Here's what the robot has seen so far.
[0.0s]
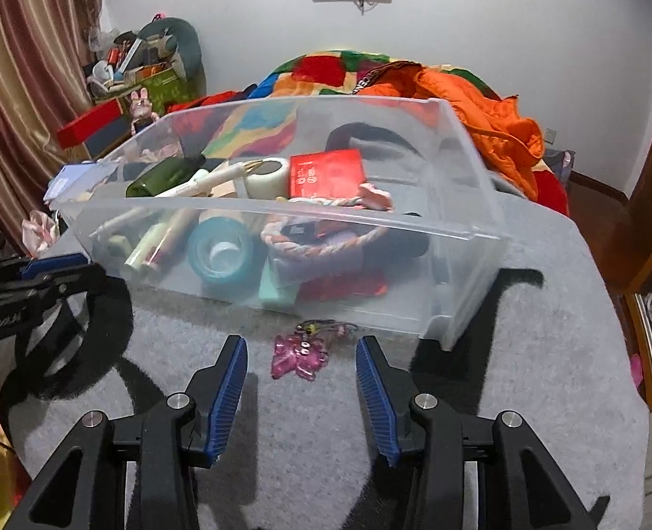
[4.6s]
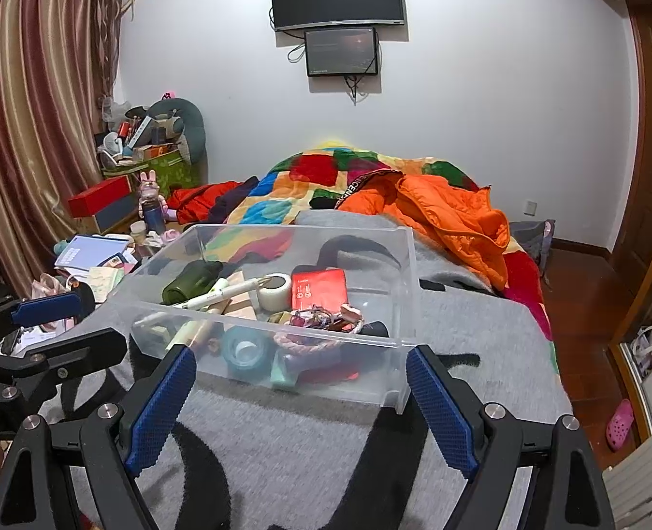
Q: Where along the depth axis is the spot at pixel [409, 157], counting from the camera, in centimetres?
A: 167.4 centimeters
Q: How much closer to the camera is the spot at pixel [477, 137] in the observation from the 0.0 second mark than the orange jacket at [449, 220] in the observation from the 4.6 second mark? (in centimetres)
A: 14.3 centimeters
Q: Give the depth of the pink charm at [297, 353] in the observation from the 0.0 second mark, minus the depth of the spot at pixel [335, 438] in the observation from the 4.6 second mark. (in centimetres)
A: -4.4 centimeters
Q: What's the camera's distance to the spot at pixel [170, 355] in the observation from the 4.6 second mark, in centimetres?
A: 9.5 centimeters
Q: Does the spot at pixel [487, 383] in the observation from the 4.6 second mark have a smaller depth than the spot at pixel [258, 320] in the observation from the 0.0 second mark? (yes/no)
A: no
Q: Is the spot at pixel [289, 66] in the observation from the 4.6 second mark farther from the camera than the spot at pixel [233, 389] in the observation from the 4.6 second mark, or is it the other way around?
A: the spot at pixel [289, 66] in the observation from the 4.6 second mark
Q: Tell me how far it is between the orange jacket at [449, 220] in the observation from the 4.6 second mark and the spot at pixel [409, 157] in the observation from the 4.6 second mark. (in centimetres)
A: 133.0 centimeters
